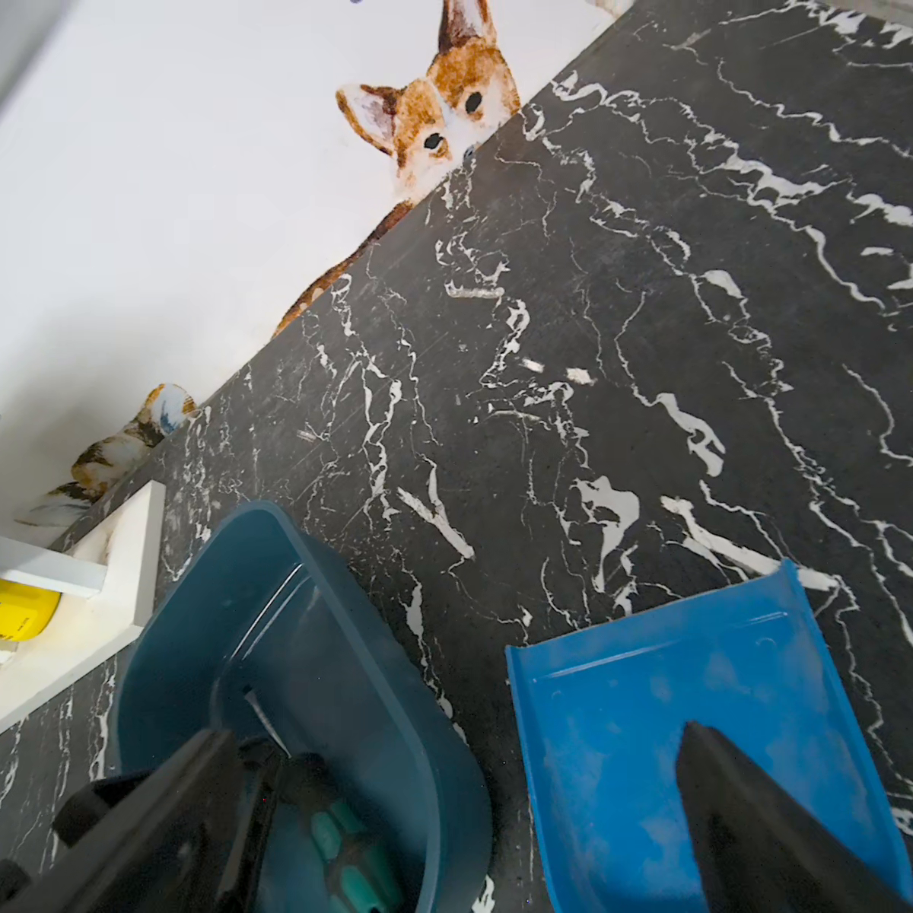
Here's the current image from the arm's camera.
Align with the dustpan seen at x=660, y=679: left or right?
Looks like right.
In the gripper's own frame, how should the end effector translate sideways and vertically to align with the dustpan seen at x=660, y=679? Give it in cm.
Move 8.5 centimeters right and 8.7 centimeters down.
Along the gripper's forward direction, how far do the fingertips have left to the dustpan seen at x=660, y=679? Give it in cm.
Still 9.5 centimeters.
